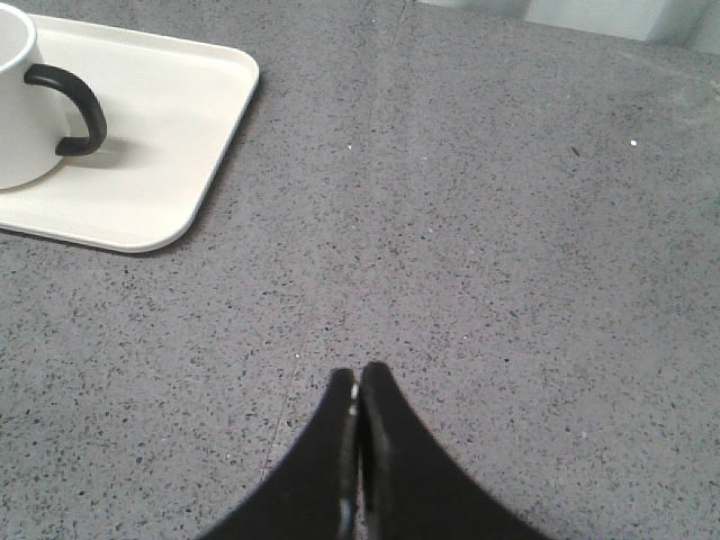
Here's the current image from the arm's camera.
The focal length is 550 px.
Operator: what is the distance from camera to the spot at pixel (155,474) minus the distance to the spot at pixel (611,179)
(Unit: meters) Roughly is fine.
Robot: Around -0.15 metres.
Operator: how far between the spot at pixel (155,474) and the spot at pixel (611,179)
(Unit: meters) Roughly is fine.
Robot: Around 0.37 metres.
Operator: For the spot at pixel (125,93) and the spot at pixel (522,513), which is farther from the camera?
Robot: The spot at pixel (125,93).
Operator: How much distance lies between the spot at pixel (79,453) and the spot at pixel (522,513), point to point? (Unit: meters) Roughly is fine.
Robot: Around 0.22 metres.
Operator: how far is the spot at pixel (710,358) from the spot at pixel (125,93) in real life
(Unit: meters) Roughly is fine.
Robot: Around 0.45 metres.
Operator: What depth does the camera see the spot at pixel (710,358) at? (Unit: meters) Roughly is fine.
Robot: Around 0.34 metres.
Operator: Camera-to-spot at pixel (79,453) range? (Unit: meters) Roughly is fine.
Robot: Around 0.28 metres.
